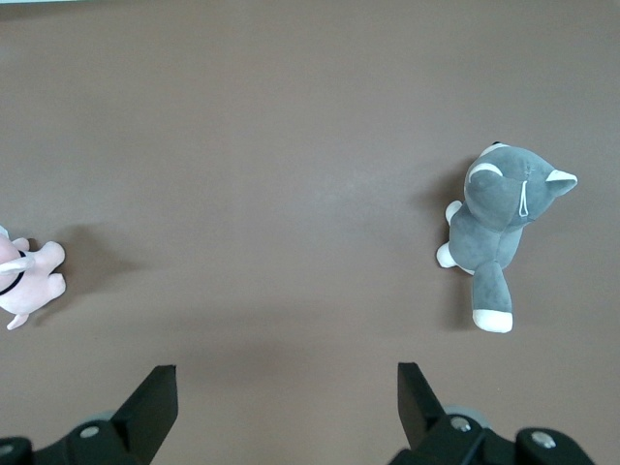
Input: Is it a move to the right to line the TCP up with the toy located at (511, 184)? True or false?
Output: True
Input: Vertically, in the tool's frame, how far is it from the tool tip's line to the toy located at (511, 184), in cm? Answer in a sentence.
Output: Moving 8.6 centimeters up aligns it.
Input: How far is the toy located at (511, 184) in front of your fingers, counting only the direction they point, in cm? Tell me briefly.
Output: About 32.9 centimeters along the axis.
